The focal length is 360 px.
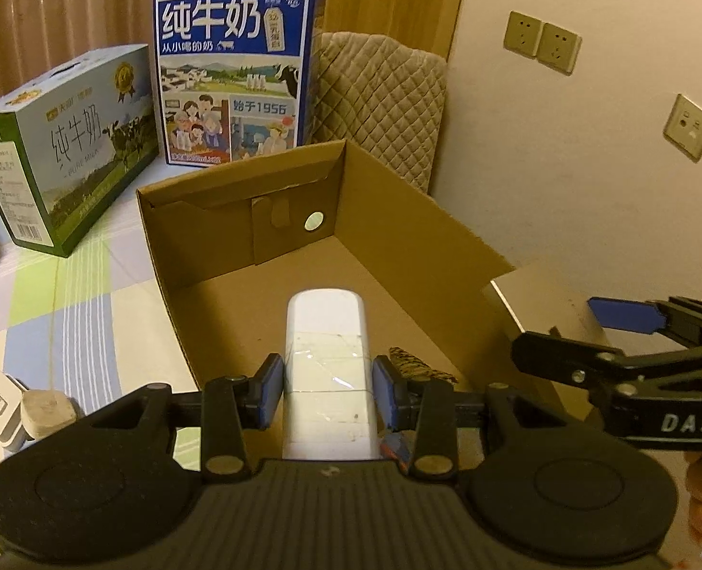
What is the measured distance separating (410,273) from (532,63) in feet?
1.905

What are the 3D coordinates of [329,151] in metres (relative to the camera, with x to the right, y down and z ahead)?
(-0.020, -0.131, 0.333)

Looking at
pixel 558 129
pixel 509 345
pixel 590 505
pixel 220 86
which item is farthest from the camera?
pixel 558 129

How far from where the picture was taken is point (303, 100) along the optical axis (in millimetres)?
424

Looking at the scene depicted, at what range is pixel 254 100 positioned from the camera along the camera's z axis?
42.3 centimetres

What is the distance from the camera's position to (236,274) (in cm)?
36.7

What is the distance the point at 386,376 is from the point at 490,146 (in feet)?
2.514

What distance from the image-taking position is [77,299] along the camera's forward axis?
1.011 ft

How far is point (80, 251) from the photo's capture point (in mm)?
353

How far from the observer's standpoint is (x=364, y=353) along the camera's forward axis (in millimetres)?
156

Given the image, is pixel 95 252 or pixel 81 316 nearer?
pixel 81 316

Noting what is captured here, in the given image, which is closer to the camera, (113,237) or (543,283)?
(543,283)

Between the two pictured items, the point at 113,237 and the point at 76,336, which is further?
the point at 113,237

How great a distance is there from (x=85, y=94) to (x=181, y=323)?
0.309m

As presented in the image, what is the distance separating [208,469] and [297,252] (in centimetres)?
35.5

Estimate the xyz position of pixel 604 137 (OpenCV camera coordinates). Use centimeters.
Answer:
(47.9, -26.8, 50.2)

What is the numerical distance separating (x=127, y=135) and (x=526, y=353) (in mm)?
542

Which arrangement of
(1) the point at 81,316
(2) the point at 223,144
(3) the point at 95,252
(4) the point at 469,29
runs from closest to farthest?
(1) the point at 81,316, (3) the point at 95,252, (2) the point at 223,144, (4) the point at 469,29

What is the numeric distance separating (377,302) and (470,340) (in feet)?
0.361

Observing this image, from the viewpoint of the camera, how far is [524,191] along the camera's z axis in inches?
27.75

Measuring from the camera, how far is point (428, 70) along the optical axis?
0.627 meters

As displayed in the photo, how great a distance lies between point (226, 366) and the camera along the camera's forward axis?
29.6cm

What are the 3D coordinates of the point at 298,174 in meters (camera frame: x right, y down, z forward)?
(-0.050, -0.105, 0.329)
